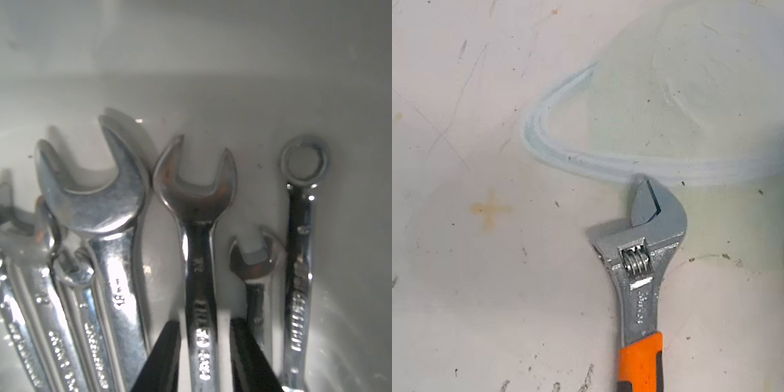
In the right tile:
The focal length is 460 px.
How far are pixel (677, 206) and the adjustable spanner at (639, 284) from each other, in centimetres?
4.9 cm or so.

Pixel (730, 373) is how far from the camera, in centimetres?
About 25.2 cm.

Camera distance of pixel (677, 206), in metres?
Roughly 0.270 m.

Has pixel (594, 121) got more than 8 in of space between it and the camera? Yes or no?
yes

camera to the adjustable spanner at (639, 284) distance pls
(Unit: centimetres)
Around 25.5 cm.

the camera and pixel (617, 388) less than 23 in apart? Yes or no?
yes

